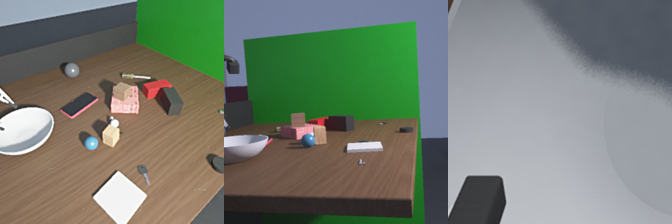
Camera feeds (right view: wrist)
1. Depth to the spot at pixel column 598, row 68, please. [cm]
22.9 centimeters.
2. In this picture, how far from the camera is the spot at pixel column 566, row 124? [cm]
23.4 centimeters.
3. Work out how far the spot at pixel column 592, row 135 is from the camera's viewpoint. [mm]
232 millimeters.
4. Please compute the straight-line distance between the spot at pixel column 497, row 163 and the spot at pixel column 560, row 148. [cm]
2.6 centimeters.
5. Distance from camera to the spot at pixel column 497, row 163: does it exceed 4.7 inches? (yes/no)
Yes.
